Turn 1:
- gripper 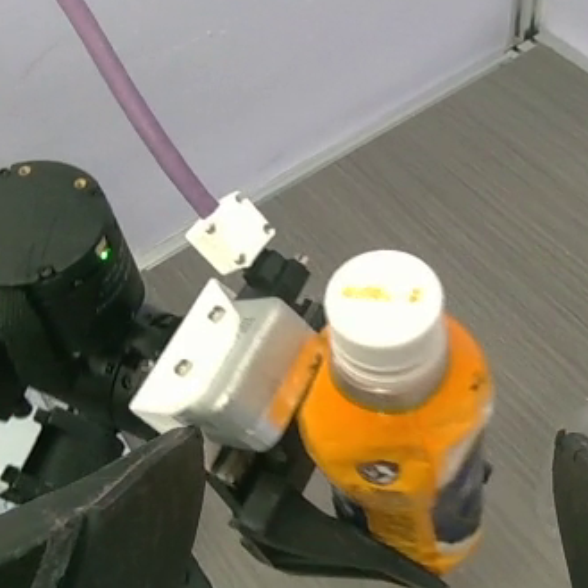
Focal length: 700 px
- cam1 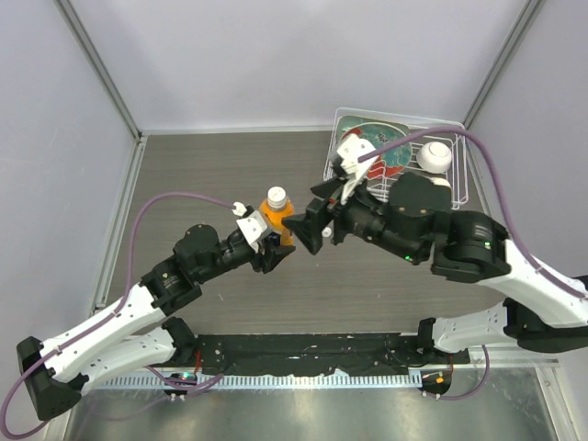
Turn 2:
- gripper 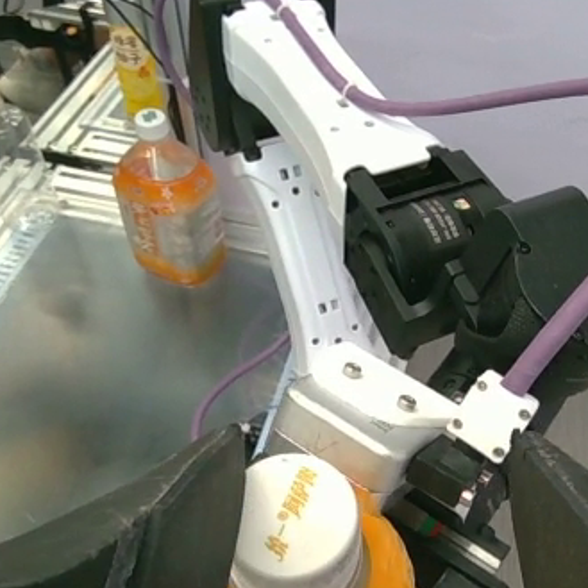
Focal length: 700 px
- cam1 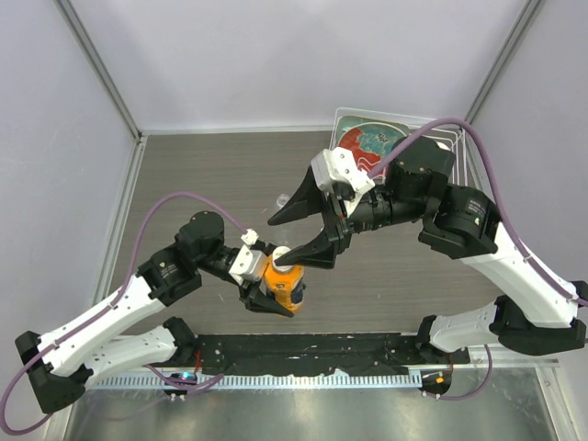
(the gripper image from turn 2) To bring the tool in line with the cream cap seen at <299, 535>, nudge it left.
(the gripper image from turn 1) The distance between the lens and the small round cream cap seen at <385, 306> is 17.0 centimetres.
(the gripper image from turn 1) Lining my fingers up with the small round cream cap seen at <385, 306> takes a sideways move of 0.2 centimetres right.
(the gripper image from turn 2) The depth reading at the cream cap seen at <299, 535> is 14.2 centimetres.
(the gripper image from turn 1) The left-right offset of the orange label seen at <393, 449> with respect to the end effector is 0.5 centimetres right.
